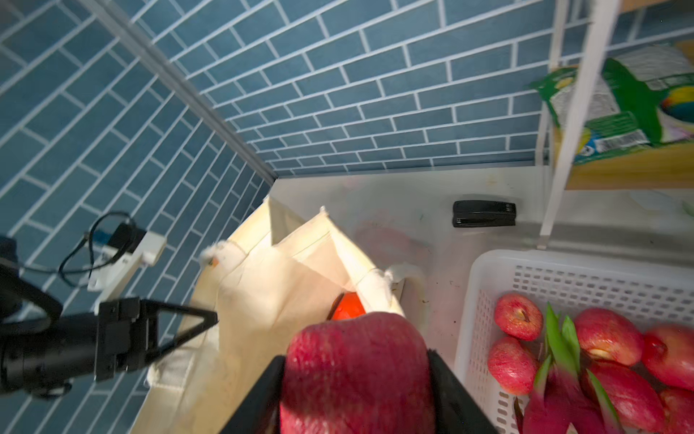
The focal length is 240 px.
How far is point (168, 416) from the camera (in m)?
0.244
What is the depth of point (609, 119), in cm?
26.5
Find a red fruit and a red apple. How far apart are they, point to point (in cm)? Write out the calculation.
Red fruit: pixel (355, 382), depth ~ 7.1 cm
Red apple: pixel (611, 339), depth ~ 27.0 cm
Gap in the image plane ~ 29.6 cm
Depth gap = 27.0 - 7.1 = 19.9 cm
Total distance = sqrt(gap in the image plane**2 + depth gap**2) = sqrt(29.6**2 + 19.9**2) = 35.7 cm
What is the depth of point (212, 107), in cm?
68.8
